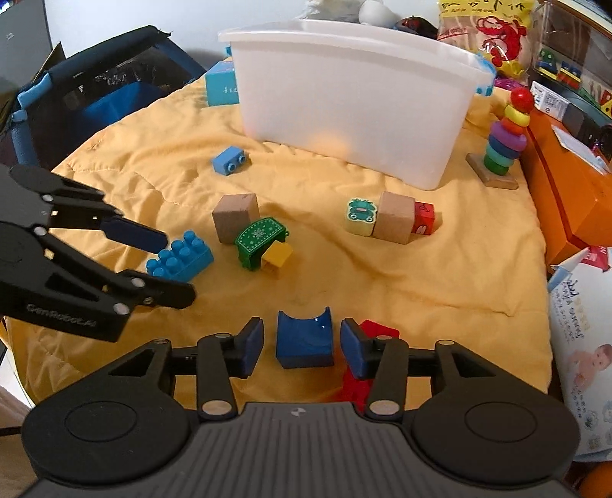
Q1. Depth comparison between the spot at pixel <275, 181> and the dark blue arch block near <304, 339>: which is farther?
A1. The spot at pixel <275, 181>

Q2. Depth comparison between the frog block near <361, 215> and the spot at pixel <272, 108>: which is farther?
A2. The spot at pixel <272, 108>

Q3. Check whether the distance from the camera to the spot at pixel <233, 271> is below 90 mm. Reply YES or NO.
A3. NO

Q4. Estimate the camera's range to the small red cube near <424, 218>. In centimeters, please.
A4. About 21.9 cm

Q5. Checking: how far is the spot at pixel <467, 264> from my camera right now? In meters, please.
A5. About 0.211 m

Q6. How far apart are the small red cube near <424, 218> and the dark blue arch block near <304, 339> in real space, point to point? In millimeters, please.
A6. About 140 mm

